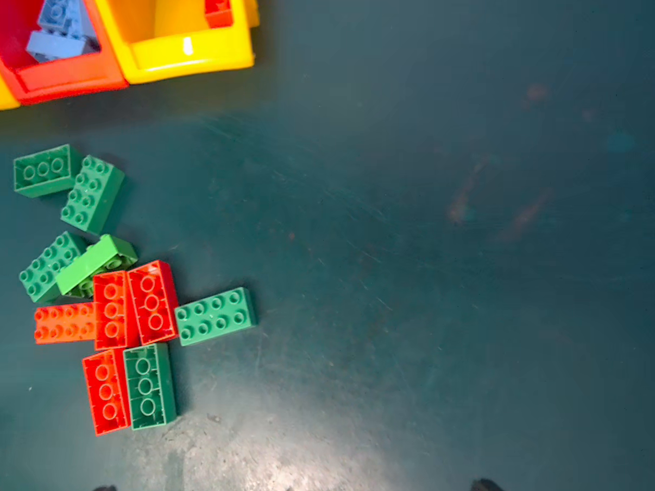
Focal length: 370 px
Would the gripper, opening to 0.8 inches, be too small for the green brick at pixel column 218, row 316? yes
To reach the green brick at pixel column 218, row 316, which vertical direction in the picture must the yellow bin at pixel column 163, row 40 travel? down
